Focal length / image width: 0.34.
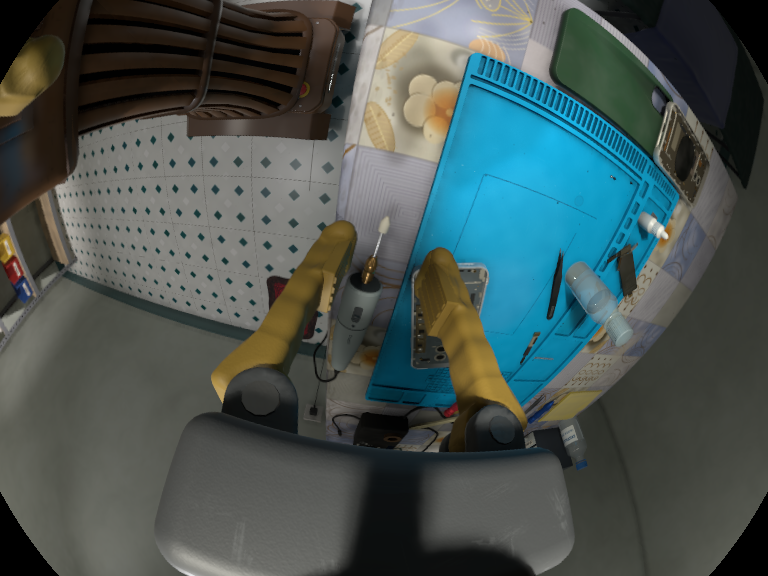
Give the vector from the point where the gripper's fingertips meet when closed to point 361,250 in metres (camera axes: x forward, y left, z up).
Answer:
(0.104, 0.022, 0.020)

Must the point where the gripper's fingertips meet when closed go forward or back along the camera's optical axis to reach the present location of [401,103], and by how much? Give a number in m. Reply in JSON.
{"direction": "forward", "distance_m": 0.025}

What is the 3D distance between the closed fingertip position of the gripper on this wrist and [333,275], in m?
0.04

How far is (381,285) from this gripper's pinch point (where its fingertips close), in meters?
0.11

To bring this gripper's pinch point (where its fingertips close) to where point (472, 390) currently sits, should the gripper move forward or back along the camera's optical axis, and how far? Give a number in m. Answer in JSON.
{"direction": "back", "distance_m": 0.055}

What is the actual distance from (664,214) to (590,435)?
1837 mm

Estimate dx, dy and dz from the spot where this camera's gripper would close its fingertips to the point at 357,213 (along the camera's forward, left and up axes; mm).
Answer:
(82, 24, 49)

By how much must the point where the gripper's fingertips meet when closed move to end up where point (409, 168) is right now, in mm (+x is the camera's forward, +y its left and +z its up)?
(57, -18, 79)

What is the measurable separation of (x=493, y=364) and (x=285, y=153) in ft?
3.19

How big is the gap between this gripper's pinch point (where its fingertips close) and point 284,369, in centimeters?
8.2

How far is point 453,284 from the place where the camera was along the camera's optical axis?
11.3 cm

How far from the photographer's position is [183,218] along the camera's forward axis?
0.95 meters

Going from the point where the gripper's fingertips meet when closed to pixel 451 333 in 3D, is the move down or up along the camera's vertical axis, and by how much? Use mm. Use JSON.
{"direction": "down", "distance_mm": 33}

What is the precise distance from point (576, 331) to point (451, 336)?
312mm

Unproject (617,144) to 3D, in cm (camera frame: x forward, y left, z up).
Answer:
(15.0, -22.1, 13.6)

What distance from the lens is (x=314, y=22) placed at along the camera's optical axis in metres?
0.41

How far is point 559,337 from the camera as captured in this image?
30.2 cm

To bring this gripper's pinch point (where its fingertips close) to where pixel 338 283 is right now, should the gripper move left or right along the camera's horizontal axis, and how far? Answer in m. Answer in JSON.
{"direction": "left", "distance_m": 0.021}

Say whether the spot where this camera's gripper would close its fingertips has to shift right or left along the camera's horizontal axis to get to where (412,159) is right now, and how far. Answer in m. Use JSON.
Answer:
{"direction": "right", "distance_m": 0.020}

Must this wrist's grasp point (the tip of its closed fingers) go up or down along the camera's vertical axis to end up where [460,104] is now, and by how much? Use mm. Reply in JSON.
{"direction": "up", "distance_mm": 118}
